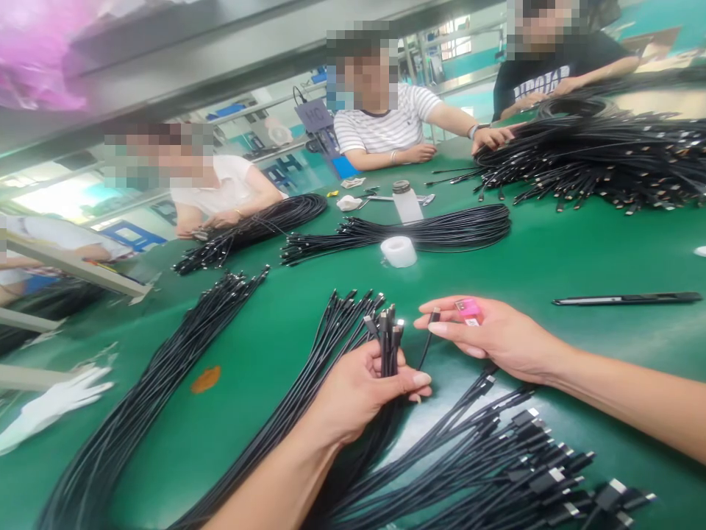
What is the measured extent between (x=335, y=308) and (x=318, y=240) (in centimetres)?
29.4

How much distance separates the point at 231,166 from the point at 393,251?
998 millimetres

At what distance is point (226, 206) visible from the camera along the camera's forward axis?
114.5 cm

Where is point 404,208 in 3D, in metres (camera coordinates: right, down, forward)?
(0.124, -0.176, 0.540)

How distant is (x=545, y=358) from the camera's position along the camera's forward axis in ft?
0.57

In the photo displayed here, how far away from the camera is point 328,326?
0.40m

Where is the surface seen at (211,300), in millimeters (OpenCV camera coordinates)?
(-303, 103, 554)

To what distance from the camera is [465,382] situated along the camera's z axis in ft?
0.86

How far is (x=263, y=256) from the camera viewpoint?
31.49 inches

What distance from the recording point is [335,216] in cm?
84.9

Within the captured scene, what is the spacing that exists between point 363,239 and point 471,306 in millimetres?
380

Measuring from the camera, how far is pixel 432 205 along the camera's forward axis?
67.8cm

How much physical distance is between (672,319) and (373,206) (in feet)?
2.35

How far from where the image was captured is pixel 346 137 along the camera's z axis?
1036mm

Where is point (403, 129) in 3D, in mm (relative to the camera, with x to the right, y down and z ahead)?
(224, -778, 1000)

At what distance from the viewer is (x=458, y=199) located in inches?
25.75

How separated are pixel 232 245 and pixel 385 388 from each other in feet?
2.52

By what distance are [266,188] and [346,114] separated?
0.52m
